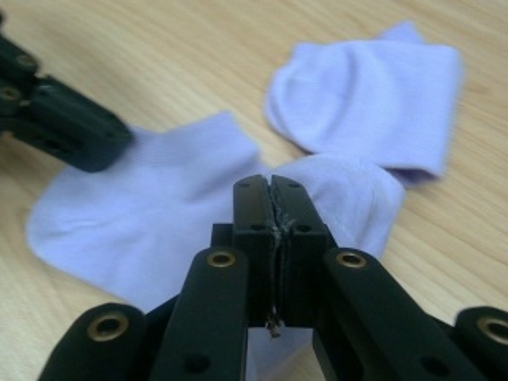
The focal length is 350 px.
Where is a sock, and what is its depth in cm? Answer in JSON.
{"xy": [364, 94], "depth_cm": 16.8}
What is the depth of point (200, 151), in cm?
15.5
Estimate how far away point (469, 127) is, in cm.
18.4
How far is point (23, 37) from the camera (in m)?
0.199
